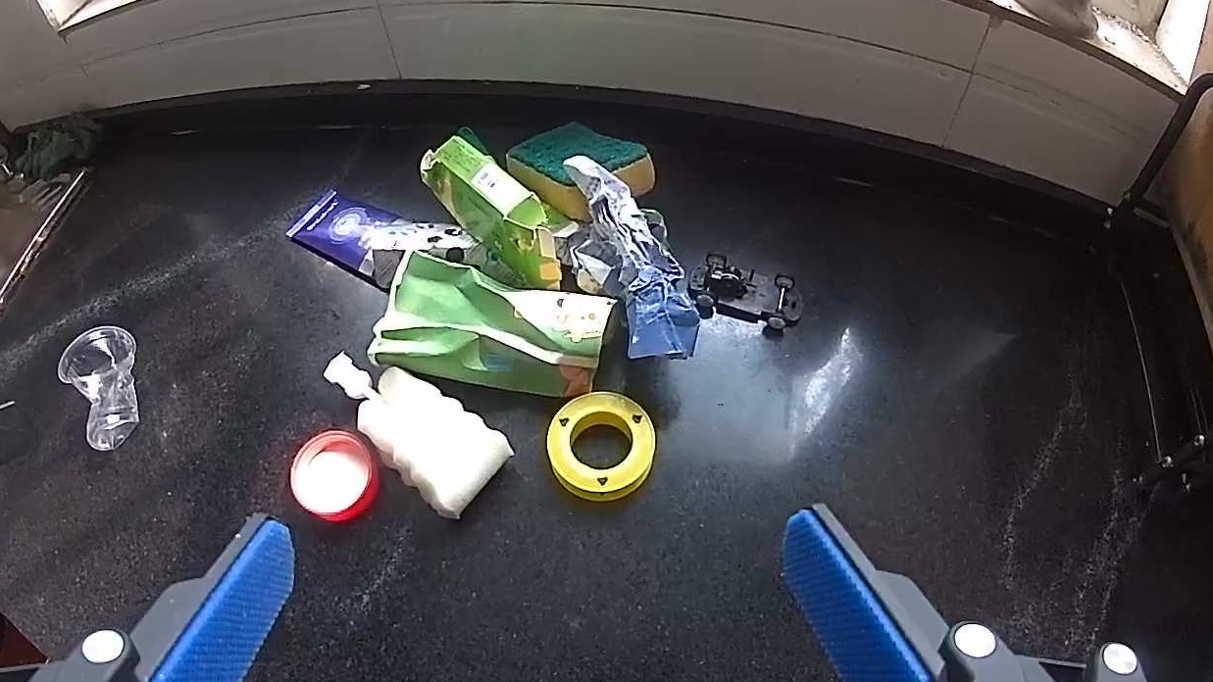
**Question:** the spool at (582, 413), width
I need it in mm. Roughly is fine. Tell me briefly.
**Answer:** Around 55 millimeters, I'd say.

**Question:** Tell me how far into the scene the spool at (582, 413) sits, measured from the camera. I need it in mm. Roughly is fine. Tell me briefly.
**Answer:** Approximately 318 millimeters.

